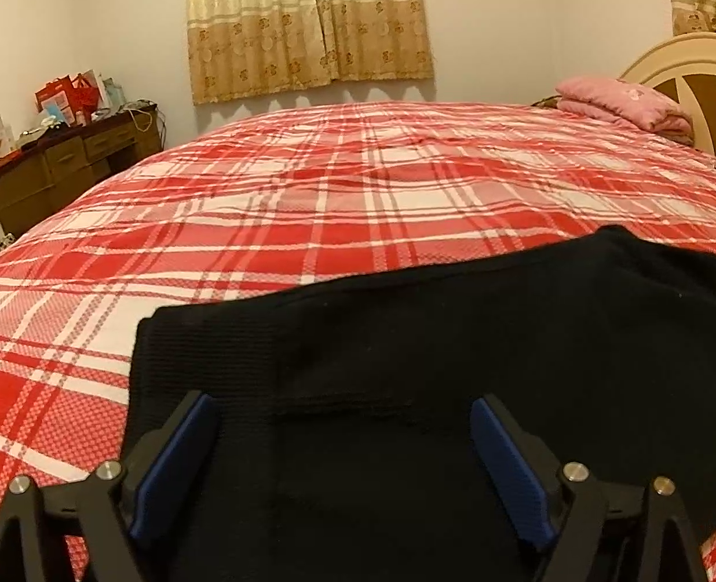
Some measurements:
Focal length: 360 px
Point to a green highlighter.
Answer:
no green highlighter visible
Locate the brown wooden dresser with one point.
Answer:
[66, 168]
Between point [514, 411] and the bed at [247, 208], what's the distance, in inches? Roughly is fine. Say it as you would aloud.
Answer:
nine inches
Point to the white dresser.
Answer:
white dresser not visible
